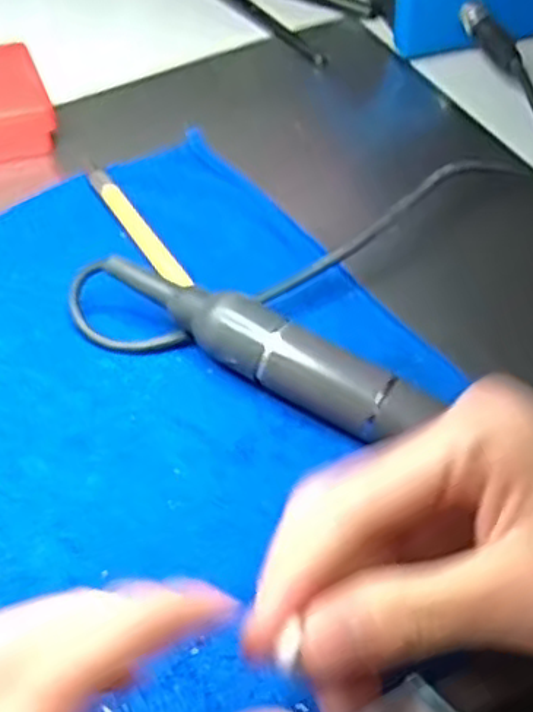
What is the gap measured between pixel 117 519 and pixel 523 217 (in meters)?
0.26

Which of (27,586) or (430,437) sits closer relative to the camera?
(430,437)

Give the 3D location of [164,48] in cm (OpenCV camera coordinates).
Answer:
(-6.1, -17.8, 53.4)

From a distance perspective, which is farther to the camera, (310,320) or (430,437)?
(310,320)

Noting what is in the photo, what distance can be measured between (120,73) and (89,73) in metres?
0.02

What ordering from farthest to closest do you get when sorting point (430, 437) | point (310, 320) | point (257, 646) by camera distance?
point (310, 320) → point (430, 437) → point (257, 646)

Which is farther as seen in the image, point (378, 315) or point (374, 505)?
point (378, 315)

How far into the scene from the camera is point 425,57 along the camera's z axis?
506mm

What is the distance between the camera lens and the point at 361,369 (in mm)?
323

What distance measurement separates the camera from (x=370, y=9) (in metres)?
0.53

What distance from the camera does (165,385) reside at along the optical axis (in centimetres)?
34.3

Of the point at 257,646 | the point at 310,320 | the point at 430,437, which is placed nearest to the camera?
the point at 257,646

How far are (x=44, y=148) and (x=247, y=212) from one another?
0.359 ft

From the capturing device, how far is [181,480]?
0.32 metres

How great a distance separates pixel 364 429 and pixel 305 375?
0.097 ft

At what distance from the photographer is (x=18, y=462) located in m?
0.31

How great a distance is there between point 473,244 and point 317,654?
26.2 cm

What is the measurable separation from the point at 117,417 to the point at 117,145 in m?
0.20

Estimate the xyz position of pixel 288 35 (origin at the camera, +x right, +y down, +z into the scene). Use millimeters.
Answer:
(12, -176, 511)

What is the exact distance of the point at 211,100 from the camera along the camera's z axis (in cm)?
48.2

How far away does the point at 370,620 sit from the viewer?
0.682 ft

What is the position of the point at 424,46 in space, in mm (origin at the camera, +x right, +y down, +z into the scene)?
(87, -168, 504)

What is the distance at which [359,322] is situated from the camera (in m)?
0.37
